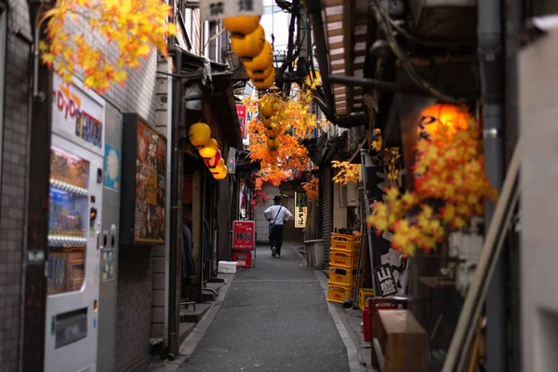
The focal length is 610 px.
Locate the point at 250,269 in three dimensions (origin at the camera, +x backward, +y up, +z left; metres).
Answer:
(-22.64, -3.08, 1.05)

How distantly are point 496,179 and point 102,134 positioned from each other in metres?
4.41

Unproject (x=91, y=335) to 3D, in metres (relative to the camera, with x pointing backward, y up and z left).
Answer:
(-6.68, -1.63, 2.04)

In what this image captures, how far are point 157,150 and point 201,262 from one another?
6653mm

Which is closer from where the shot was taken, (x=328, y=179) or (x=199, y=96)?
(x=199, y=96)

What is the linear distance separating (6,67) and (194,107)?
6.49 m

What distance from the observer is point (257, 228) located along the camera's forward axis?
1710 inches

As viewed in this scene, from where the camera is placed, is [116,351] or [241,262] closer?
[116,351]

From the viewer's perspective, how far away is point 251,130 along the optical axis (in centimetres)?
2962

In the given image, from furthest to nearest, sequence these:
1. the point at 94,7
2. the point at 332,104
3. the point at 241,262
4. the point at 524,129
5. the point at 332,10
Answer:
the point at 241,262 > the point at 332,104 > the point at 332,10 > the point at 94,7 > the point at 524,129

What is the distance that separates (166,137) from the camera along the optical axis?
9.85 m

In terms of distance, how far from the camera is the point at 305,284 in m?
18.6

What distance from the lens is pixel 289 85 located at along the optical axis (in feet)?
45.4

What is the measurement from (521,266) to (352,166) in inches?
565

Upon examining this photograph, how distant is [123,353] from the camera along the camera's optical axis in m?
8.13

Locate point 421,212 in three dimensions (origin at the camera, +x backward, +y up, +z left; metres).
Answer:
(-4.88, -0.21, -1.14)

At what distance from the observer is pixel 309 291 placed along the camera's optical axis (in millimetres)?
17188

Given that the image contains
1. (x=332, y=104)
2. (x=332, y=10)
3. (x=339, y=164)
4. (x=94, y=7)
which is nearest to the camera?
(x=94, y=7)

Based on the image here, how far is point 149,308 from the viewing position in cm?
973

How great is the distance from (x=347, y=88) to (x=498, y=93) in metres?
4.68

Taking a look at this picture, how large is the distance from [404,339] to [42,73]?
15.5ft

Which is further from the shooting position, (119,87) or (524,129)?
(119,87)

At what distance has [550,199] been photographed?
3295 millimetres
